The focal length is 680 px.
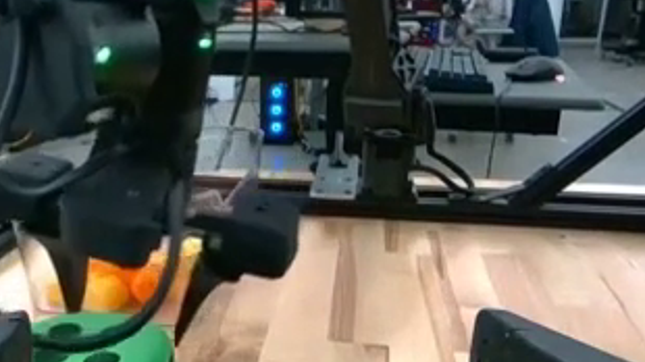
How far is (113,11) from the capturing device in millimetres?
307

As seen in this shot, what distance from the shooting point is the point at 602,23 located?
506.8 centimetres

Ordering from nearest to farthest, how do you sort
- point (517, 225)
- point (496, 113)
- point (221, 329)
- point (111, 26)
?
point (111, 26) < point (221, 329) < point (517, 225) < point (496, 113)

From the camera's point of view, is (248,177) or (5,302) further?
(248,177)

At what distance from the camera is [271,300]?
1.815ft

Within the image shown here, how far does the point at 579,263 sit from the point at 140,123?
46.0 centimetres

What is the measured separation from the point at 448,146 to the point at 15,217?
35.94 inches

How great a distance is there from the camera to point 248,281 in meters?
0.584

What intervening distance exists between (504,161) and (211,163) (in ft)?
1.776

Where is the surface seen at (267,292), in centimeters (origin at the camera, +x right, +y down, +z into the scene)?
(-4.8, 9.4, 56.6)

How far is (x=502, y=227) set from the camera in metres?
0.747

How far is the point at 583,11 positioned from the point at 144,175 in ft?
17.232

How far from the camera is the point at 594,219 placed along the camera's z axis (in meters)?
0.750

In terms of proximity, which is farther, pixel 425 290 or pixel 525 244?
pixel 525 244

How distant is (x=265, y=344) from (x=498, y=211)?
0.362m

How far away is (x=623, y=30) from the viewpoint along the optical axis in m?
5.103

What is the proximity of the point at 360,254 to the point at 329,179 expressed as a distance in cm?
17.3

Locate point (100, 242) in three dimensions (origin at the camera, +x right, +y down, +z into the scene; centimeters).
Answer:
(-11.0, 3.0, 32.1)

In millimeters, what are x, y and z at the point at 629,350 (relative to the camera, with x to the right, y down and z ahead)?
(209, 119, 507)

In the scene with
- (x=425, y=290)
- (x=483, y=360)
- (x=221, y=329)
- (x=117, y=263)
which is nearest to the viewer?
(x=483, y=360)

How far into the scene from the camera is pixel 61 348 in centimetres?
30.2

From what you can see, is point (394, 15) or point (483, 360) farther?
point (394, 15)

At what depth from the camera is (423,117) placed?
75.5 cm
